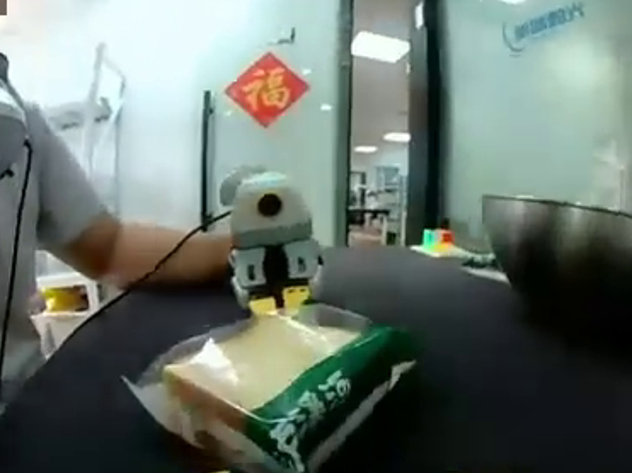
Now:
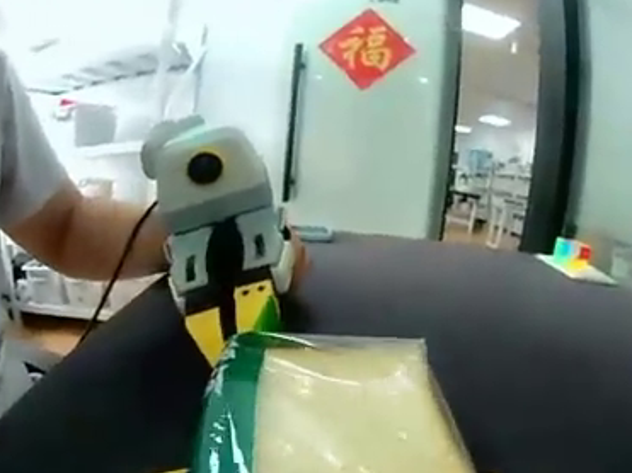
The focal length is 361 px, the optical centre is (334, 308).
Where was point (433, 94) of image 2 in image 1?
[330, 124]
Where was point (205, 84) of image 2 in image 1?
[124, 132]
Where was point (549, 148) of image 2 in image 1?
[419, 164]
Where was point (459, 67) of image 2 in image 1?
[350, 97]
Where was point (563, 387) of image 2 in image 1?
[387, 304]
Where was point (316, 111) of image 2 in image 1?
[225, 151]
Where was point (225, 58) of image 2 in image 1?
[142, 108]
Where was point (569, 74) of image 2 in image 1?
[432, 97]
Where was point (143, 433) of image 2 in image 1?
[156, 334]
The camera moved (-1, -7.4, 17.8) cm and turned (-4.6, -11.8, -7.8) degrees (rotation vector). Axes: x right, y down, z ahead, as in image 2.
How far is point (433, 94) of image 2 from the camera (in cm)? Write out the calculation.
Same point in image 1: (330, 124)
Lens distortion: too large to triangulate
Estimated depth ≈ 141.5 cm
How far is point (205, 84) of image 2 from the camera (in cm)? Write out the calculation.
Same point in image 1: (124, 132)
Lens distortion: too large to triangulate
Estimated depth ≈ 157.3 cm
